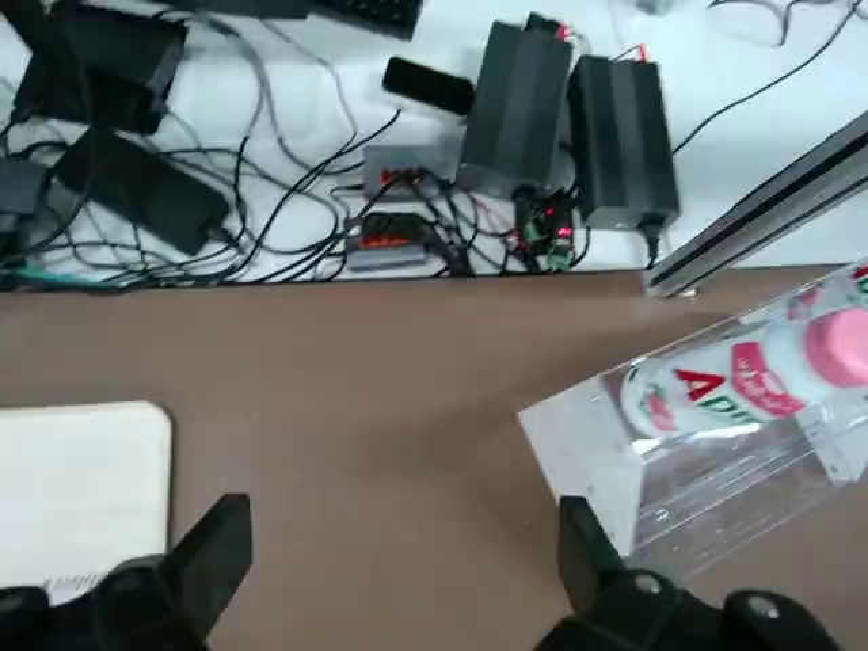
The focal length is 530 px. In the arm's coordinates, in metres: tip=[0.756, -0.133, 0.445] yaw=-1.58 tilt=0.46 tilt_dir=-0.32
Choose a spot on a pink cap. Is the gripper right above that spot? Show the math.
Pink cap: at (836, 338)
Spot straight below the gripper: (373, 503)
Gap right in the picture ≈ 0.217 m
Gap up in the picture ≈ 0.079 m
Picture right, in the arm's axes = (cos(yaw), sin(yaw)) = (cos(-1.58), sin(-1.58)) = (-0.009, -1.000)
Picture up, in the arm's axes = (-sin(yaw), cos(yaw)) = (1.000, -0.009)
Move = gap right × picture right + gap up × picture up = 0.217 × (-0.009, -1.000) + 0.079 × (1.000, -0.009) = (0.077, -0.218) m
Goal = tip + move = (0.756, -0.133) + (0.077, -0.218) = (0.833, -0.351) m
Length of the move = √(0.077² + (-0.218)²) = 0.231 m
Lined up (within 0.02 m)? 0.231 ≥ 0.02, so no
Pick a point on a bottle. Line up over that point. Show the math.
Bottle: at (769, 369)
Spot straight below the gripper: (373, 503)
Gap right in the picture ≈ 0.212 m
Gap up in the picture ≈ 0.073 m
Picture right, in the arm's axes = (cos(yaw), sin(yaw)) = (cos(-1.58), sin(-1.58)) = (-0.009, -1.000)
Picture up, in the arm's axes = (-sin(yaw), cos(yaw)) = (1.000, -0.009)
Move = gap right × picture right + gap up × picture up = 0.212 × (-0.009, -1.000) + 0.073 × (1.000, -0.009) = (0.071, -0.213) m
Goal = tip + move = (0.756, -0.133) + (0.071, -0.213) = (0.827, -0.346) m
Length of the move = √(0.071² + (-0.213)²) = 0.225 m
Lined up to begin with (within 0.02 m)? 0.225 ≥ 0.02, so no
